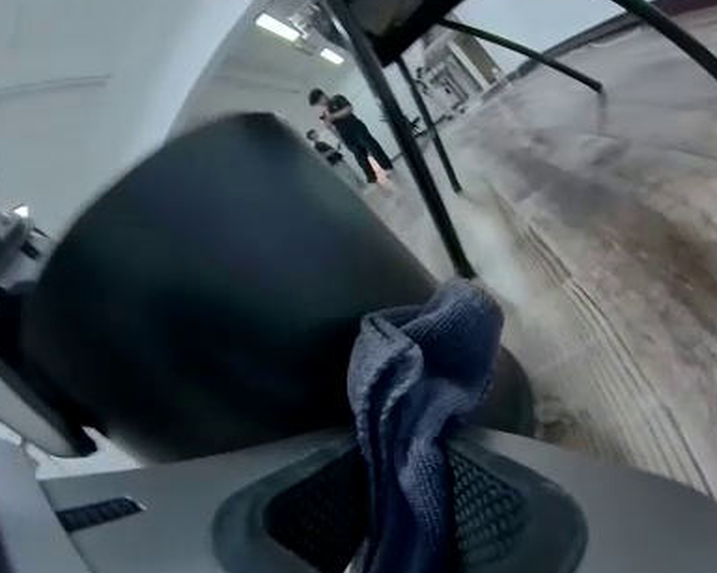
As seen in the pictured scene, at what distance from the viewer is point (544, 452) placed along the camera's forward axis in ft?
0.220

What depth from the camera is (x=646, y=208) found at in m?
0.179

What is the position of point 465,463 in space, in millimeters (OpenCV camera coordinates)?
(31, 55, 74)

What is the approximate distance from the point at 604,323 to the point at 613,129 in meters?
0.390

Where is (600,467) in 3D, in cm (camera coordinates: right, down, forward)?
(6.5, 5.2, 5.3)

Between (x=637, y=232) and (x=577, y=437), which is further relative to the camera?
(x=637, y=232)

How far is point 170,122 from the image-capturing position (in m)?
2.630

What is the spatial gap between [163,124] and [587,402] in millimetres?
3929

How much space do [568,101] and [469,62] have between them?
264.4cm

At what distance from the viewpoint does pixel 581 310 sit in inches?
7.21

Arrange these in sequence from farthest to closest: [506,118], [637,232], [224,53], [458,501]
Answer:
1. [224,53]
2. [506,118]
3. [637,232]
4. [458,501]

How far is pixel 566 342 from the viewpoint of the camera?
0.177m

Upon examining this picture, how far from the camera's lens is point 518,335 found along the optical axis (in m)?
0.224

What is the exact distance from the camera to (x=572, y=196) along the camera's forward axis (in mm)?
291

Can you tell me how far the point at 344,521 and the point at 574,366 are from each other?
17.7cm

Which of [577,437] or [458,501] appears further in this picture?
[577,437]

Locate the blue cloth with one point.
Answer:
(413,372)

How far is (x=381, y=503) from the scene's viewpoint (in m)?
0.087
